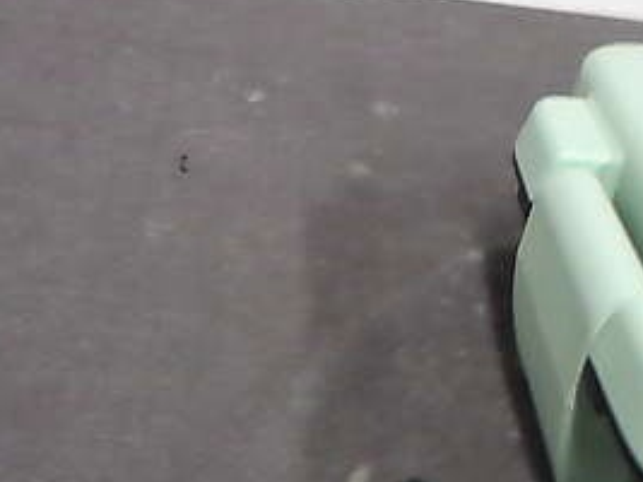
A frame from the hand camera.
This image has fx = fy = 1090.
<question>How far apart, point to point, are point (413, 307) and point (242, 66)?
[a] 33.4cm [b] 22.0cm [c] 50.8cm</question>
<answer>b</answer>
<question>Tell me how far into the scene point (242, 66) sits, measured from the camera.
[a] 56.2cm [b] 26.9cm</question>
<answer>a</answer>
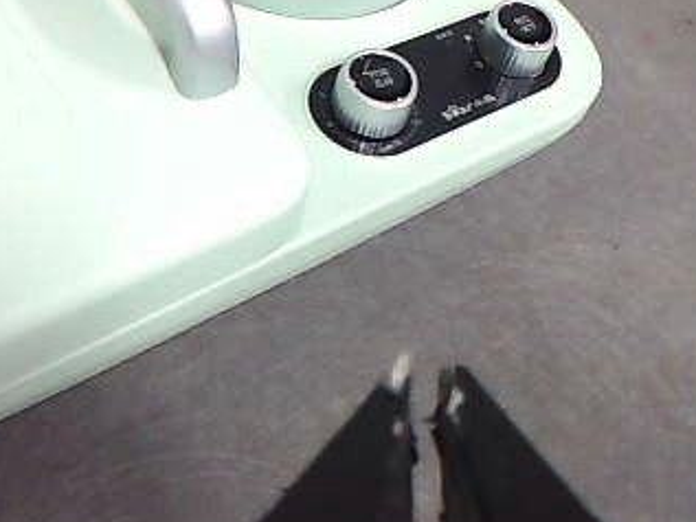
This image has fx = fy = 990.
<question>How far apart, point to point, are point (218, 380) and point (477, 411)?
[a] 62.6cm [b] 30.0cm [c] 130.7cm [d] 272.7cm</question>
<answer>b</answer>
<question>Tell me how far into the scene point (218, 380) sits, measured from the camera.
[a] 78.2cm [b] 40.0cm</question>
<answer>b</answer>
